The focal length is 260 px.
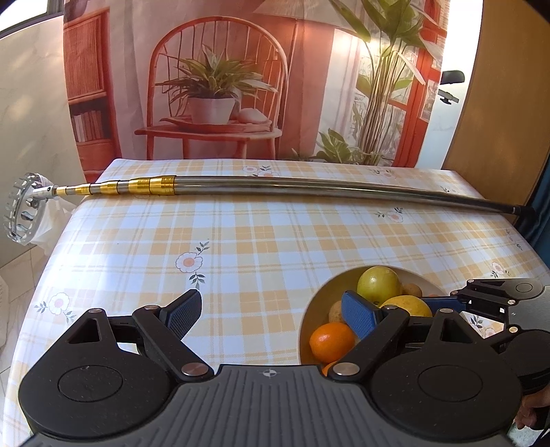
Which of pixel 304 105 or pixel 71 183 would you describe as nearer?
pixel 304 105

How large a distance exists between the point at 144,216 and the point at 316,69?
1.994 feet

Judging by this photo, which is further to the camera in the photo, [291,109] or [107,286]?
[291,109]

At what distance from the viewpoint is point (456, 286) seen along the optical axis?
0.929 ft

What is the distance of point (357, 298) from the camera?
0.417 ft

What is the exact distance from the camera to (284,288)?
0.271m

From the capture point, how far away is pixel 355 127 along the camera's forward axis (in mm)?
737

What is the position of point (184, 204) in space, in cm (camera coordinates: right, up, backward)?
(-12.7, 4.3, -36.6)

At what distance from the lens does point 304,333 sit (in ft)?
0.661

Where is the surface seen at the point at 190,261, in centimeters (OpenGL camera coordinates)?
(-9.1, -3.2, -28.5)

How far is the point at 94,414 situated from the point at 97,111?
89.5 centimetres

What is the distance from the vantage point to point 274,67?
2.020 feet

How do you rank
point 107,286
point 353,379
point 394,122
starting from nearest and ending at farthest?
point 353,379 → point 107,286 → point 394,122

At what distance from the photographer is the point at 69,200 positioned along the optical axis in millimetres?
391

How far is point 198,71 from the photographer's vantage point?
0.603 m

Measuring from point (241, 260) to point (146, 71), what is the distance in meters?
0.662

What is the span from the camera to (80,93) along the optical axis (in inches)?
22.48

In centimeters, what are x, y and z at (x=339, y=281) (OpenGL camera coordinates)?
(6.9, -4.9, -25.0)

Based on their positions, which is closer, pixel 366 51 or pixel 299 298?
pixel 299 298

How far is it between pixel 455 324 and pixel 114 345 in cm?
12.0

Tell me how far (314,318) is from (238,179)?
240 mm

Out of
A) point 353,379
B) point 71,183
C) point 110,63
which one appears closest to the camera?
point 353,379

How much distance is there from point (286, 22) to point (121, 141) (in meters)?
0.623
